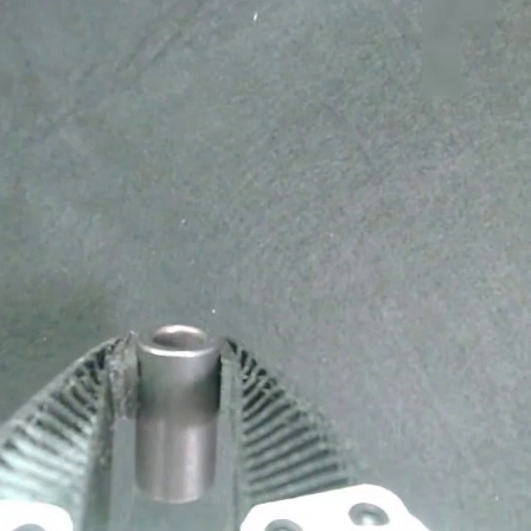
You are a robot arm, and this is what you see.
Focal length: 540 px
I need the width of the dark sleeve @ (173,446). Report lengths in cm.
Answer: 1.9 cm
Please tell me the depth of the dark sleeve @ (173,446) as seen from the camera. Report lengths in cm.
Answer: 12.4 cm
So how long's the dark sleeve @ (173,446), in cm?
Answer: 4.2 cm
